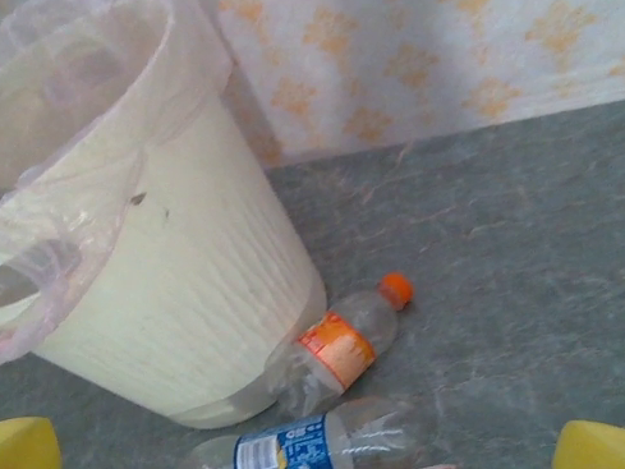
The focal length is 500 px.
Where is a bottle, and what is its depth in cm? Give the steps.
Location: (309, 373)
Endpoints: (277, 400), (412, 290)
Size in pixels = √((412 - 277)² + (400 - 290)²) = 174 px
True size ≈ 15.5 cm
Distance = focal length × true size / size in pixels = 500 × 15.5 / 174 = 44.5 cm
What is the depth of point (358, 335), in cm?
41.7
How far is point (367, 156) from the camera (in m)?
0.626
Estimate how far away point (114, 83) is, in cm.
44.9
